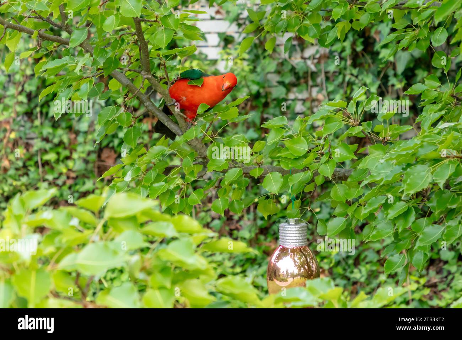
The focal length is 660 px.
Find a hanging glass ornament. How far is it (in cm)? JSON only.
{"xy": [291, 258], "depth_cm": 127.2}
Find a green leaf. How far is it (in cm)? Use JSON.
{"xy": [93, 259], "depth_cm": 75.8}
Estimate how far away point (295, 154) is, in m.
1.271
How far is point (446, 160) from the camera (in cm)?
111.3
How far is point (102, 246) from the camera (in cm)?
76.2
